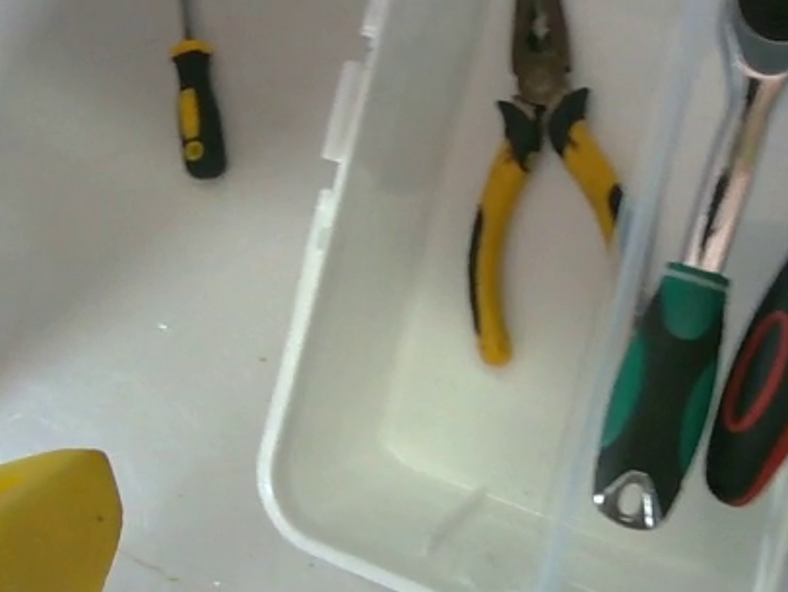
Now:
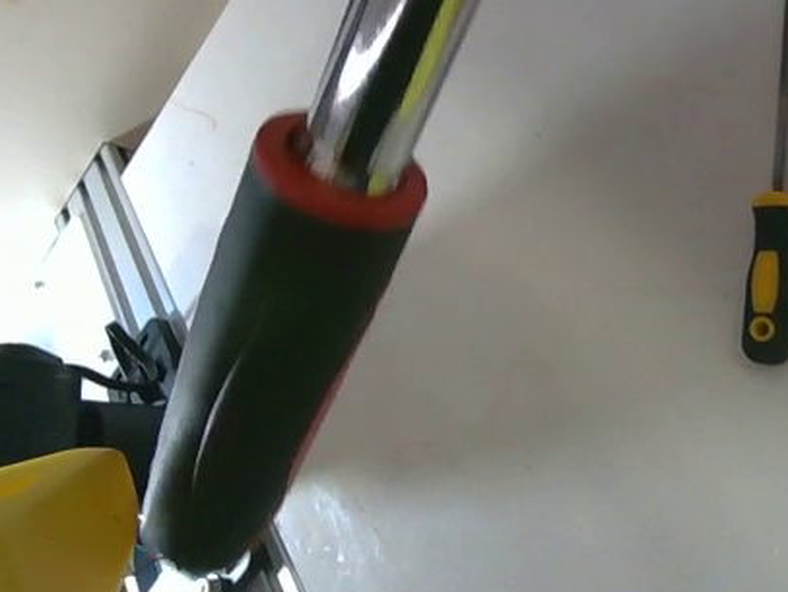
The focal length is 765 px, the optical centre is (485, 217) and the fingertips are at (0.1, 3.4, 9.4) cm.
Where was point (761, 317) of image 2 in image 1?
[192, 141]
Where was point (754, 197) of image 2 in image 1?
[170, 49]
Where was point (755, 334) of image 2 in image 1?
[190, 156]
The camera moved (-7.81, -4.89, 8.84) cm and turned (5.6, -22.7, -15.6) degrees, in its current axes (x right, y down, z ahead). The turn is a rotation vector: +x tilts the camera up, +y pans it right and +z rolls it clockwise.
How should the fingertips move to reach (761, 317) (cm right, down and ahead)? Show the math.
Match in image 1: (192, 141)
Lens distortion: small
Without the rotation = (192, 141) rotated by (-5.6, 22.7, 15.6) degrees = (525, 187)
Parallax in x = 525 - 761 = -236 px
Pixels from centre = 525 - 485 = 40 px
Depth = (focal length · move right - pixels from centre · move ahead) / parallax = (765 · (-7.81) - 40 · 8.84) / (-236) = (-5974.65 - 353.6) / (-236) = -6328.25 / (-236) = 26.8 cm
Right of the camera = (x - centre x) · depth / focal length = (761 - 485) · 26.8 / 765 = 9.7 cm
Down from the camera = (y - centre y) · depth / focal length = (317 - 217) · 26.8 / 765 = 3.5 cm
From the fingertips = (right, down, depth) - fingertips = (9.7, 3.5, 26.8) - (0.1, 3.4, 9.4) = (9.6, 0.1, 17.4) cm
Between the fingers? no
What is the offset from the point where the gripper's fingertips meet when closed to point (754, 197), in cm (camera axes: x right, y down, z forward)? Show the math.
Match in image 1: (170, 49)
Lens distortion: small
Without the rotation = (170, 49) rotated by (-5.6, 22.7, 15.6) degrees = (530, 102)
Parallax in x = 530 - 754 = -224 px
Pixels from centre = 530 - 485 = 45 px
Depth = (focal length · move right - pixels from centre · move ahead) / parallax = (765 · (-7.81) - 45 · 8.84) / (-224) = (-5974.65 - 397.8) / (-224) = -6372.45 / (-224) = 28.4 cm
Right of the camera = (x - centre x) · depth / focal length = (754 - 485) · 28.4 / 765 = 10.0 cm
Down from the camera = (y - centre y) · depth / focal length = (197 - 217) · 28.4 / 765 = -0.7 cm
From the fingertips = (right, down, depth) - fingertips = (10.0, -0.7, 28.4) - (0.1, 3.4, 9.4) = (9.9, -4.1, 19.0) cm
Between the fingers? no
